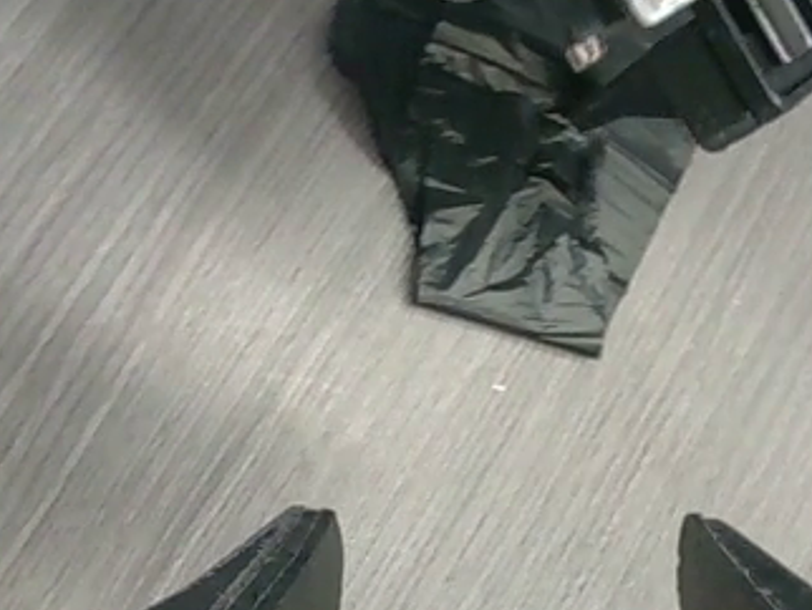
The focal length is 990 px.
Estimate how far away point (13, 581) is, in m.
0.242
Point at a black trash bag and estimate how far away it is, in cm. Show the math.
Position in the image: (535, 205)
Opposite edges: (358, 92), (652, 231)
Size in the image = sqrt((652 - 358)^2 + (231 - 92)^2) = 325 px
True size ≈ 10.0 cm
Depth = focal length * true size / size in the image = 990 * 10.0 / 325 = 30.5 cm
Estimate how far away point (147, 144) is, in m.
0.249
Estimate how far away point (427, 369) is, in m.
0.285
